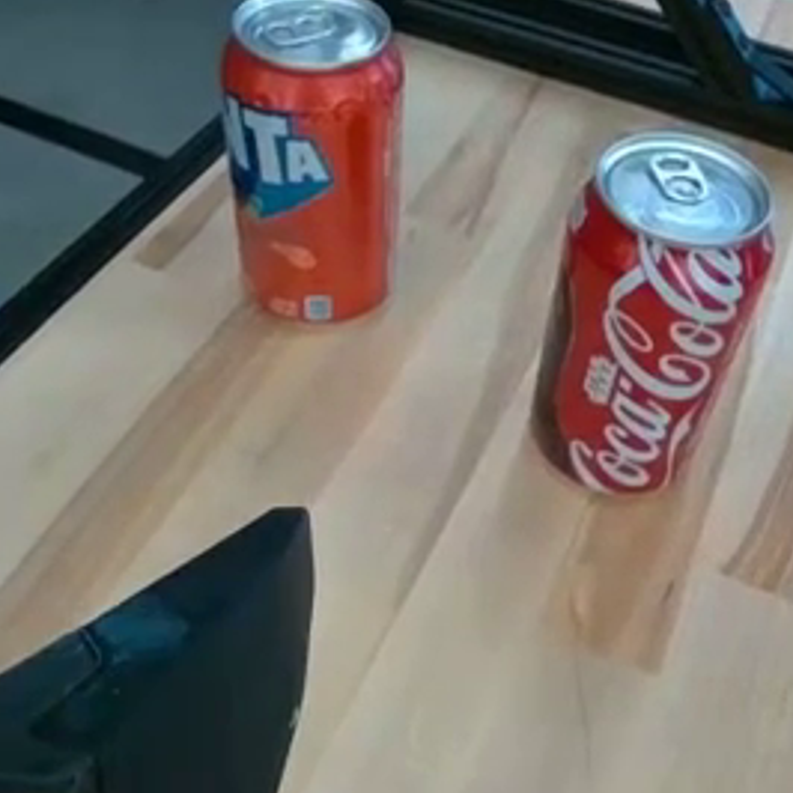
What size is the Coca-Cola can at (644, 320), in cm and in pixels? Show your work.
Real span: about 13.0 cm
Opposite edges: (589, 488), (706, 137)
Apparent span = sqrt((706 - 589)^2 + (488 - 137)^2) = 370 px
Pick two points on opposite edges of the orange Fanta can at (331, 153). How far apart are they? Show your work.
Real span: about 6.0 cm
Opposite edges: (231, 153), (397, 153)
Apparent span = 397 - 231 = 166 px
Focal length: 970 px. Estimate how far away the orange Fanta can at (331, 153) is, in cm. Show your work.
Depth = focal length * real span / apparent span = 970 * 6.0 / 166 = 35.1 cm
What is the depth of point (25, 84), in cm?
201.3
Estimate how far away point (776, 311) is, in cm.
44.6
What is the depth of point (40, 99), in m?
1.98
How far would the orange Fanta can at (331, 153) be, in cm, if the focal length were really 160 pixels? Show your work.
Depth = focal length * real span / apparent span = 160 * 6.0 / 166 = 5.8 cm
